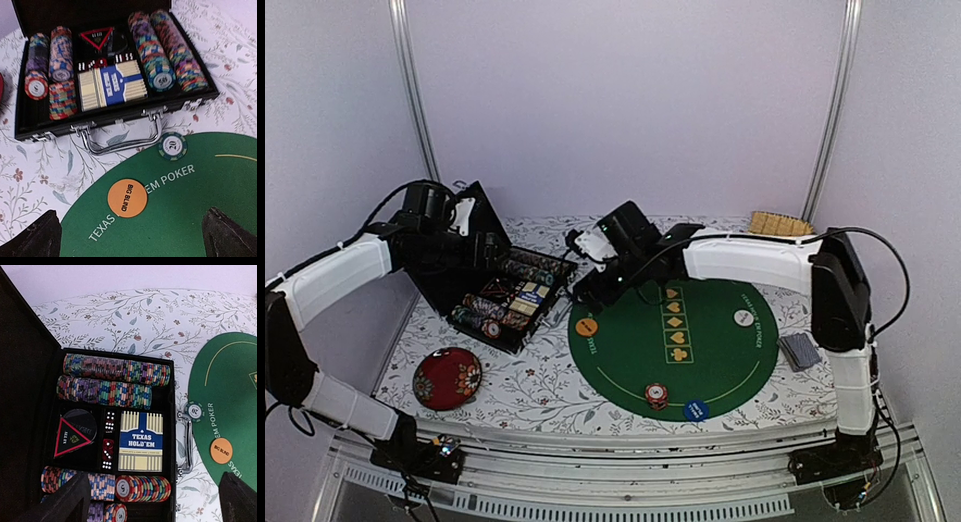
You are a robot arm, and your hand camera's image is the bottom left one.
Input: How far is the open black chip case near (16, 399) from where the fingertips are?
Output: 8.3 inches
